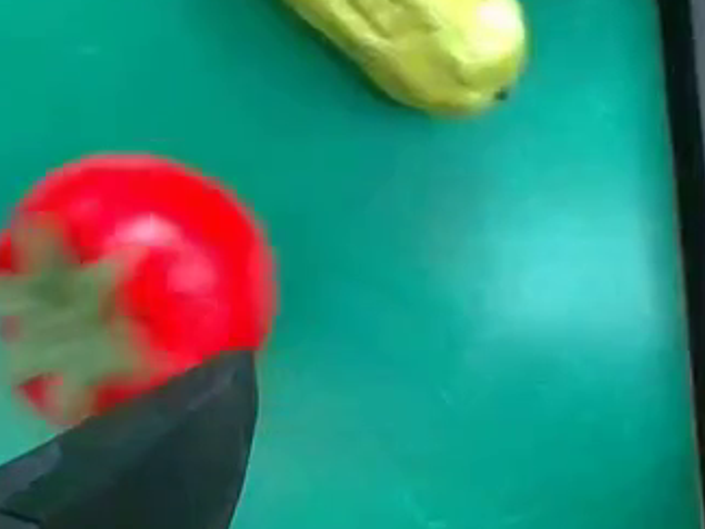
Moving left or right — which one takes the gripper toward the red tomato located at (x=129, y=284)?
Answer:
left
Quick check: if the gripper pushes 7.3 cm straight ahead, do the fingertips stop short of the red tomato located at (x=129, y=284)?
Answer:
Nope
